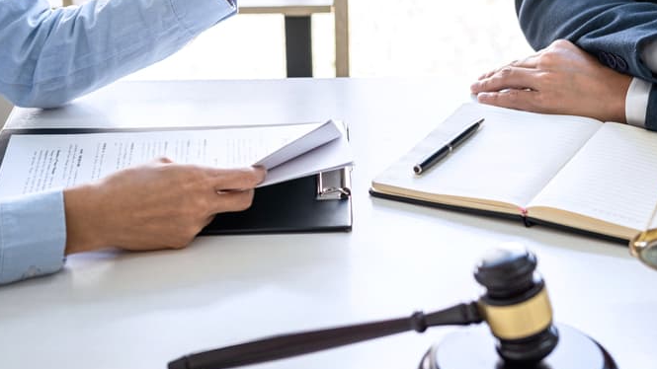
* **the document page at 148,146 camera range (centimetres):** 121
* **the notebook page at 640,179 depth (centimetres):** 115
